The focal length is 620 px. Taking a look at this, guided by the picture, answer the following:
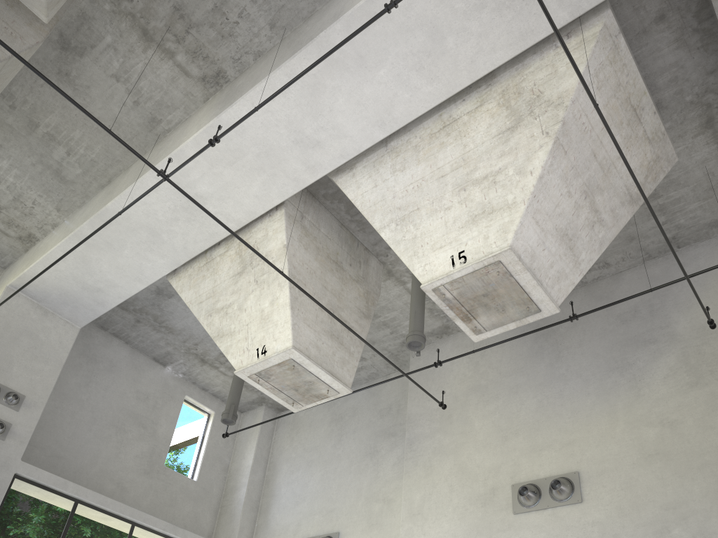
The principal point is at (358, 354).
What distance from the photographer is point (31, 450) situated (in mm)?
10787

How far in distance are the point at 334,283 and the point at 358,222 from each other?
1.26 m

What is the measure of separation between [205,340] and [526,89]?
8229mm

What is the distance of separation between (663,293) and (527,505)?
378cm

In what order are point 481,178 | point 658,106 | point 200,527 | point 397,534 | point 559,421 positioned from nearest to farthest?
point 481,178 → point 658,106 → point 559,421 → point 397,534 → point 200,527

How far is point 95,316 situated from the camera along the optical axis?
11067 mm

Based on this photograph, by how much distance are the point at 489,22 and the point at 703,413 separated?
5465 mm

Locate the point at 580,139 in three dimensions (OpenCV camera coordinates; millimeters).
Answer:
(2315, -2250, 6444)

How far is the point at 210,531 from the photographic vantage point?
1320cm

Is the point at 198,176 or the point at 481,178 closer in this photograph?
the point at 481,178

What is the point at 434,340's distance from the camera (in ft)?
39.1

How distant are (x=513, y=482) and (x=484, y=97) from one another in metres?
5.41

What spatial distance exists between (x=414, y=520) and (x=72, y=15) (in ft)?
27.8

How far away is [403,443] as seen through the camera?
38.4 feet

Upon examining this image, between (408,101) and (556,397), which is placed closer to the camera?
(408,101)

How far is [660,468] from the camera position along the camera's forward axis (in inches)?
313

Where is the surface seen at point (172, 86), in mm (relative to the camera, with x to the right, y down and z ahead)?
(-2433, -3506, 8048)

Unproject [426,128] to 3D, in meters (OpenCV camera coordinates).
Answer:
(0.81, -2.71, 7.37)

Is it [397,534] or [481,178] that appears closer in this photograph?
[481,178]

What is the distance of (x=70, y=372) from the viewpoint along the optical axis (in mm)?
11824

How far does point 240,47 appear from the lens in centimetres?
753

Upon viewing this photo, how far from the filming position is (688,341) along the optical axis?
28.2 feet

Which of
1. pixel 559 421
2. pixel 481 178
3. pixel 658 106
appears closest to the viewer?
pixel 481 178
